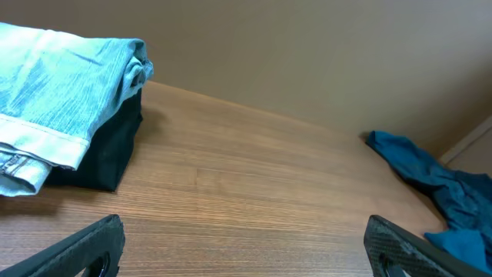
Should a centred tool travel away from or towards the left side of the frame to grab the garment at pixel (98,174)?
towards

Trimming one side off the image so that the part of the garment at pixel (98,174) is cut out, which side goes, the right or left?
left

